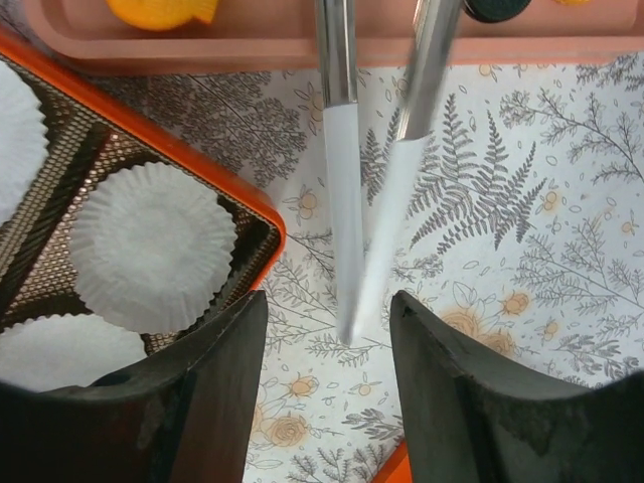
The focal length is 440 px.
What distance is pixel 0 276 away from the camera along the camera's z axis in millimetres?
203

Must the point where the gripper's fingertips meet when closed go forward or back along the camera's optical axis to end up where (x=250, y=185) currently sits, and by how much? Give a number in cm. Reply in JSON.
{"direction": "forward", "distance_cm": 10.6}

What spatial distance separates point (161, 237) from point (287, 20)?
13.8cm

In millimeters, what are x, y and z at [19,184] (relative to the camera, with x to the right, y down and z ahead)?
(-155, -29, 224)

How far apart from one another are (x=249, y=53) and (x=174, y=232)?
10.9 cm

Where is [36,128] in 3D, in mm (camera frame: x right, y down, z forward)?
(-143, -57, 219)

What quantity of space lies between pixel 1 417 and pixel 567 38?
29.1 cm

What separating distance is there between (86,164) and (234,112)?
0.08 meters

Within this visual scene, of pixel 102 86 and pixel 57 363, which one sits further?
pixel 57 363

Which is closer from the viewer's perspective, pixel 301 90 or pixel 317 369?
pixel 301 90

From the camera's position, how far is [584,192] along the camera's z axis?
1.037 ft

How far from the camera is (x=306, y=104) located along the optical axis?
0.841 feet

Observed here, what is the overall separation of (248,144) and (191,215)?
53 millimetres

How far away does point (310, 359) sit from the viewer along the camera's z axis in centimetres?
30.5

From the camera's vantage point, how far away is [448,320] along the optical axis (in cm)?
32.1

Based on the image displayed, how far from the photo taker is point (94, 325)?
9.89 inches

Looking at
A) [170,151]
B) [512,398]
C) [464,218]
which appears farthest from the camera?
[464,218]

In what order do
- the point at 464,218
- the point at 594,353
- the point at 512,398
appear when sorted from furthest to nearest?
1. the point at 594,353
2. the point at 464,218
3. the point at 512,398

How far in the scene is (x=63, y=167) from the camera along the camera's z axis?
19.6 centimetres

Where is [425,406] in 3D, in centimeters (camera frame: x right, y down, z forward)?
(2.2, 3.6, 9.4)

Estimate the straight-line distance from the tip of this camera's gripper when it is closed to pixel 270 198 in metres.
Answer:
0.13

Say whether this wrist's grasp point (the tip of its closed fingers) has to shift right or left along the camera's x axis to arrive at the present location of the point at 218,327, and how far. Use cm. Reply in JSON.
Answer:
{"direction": "left", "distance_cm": 2.7}

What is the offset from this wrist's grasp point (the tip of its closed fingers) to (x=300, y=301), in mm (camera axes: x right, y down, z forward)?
(-16, 20, 142)

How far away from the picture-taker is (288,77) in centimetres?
25.0

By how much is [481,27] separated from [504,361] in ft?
0.73

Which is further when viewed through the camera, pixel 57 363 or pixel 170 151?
pixel 57 363

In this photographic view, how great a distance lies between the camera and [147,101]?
0.780 feet
